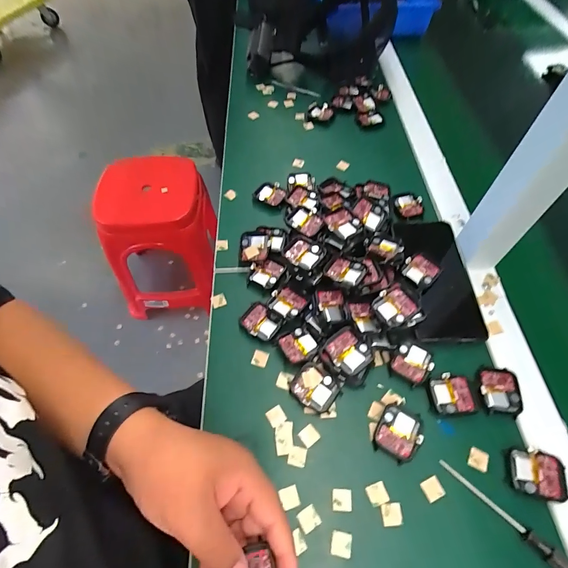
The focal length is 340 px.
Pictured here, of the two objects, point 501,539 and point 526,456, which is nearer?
point 501,539

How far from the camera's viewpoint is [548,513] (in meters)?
0.278

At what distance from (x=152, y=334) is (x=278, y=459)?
94.7 cm

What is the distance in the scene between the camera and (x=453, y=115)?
56.69 inches

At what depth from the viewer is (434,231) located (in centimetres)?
43.9

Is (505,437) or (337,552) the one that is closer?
(337,552)

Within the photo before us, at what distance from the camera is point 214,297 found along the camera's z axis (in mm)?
397

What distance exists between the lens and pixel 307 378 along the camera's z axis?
33.8 centimetres

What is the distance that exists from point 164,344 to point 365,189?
35.61 inches

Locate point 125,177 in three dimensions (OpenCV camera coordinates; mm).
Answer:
(-439, -296, 946)

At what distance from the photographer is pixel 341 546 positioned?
27.2cm

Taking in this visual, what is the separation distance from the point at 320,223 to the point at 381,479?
0.275 meters

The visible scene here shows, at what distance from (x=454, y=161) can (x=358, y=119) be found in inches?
53.49

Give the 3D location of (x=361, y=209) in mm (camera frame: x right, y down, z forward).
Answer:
(95, -90, 414)

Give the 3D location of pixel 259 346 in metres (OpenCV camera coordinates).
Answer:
(-0.026, 0.067, 0.363)

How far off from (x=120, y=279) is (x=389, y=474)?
0.953m

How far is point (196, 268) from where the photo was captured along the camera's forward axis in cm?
95.0

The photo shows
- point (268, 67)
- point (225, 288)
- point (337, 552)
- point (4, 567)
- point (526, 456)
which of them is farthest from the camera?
point (268, 67)

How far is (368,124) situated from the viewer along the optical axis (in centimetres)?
57.1

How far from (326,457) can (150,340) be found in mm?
960

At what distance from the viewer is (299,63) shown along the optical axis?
0.658 meters

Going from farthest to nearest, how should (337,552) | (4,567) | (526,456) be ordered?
(526,456) > (337,552) > (4,567)

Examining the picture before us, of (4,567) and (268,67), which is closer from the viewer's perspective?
(4,567)
